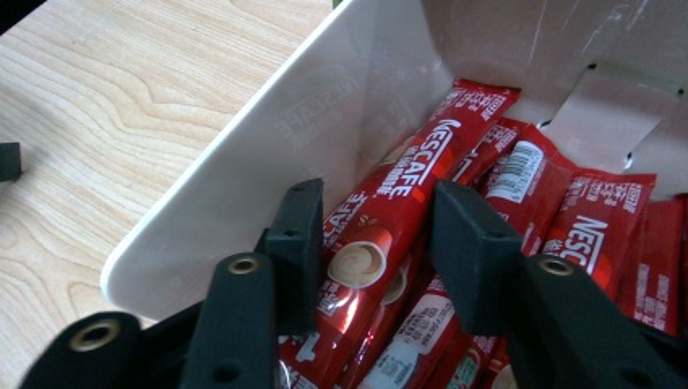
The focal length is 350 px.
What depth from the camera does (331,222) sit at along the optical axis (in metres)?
0.10

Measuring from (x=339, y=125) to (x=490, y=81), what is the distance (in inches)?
2.60

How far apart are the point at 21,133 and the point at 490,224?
1.071 feet

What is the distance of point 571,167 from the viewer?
129mm

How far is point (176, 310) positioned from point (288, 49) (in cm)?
21.7

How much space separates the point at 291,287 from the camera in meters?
0.07

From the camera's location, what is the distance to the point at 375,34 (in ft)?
0.32

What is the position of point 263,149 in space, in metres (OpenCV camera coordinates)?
(-0.018, -0.010, 0.082)

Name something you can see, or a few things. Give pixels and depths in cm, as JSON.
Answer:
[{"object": "red coffee stick", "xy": [398, 201], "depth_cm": 9.3}, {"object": "white box", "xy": [244, 162], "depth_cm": 7.9}]

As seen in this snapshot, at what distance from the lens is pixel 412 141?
124mm

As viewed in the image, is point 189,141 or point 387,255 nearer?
point 387,255

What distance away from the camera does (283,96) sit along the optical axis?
0.260 ft

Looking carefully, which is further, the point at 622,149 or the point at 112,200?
the point at 112,200

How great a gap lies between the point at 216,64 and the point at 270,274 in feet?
0.77

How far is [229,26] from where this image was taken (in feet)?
0.90

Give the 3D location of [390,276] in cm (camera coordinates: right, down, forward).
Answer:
(1.2, 2.2, 9.4)

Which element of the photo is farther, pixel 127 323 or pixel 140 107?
pixel 140 107

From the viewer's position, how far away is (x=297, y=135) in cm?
8.9
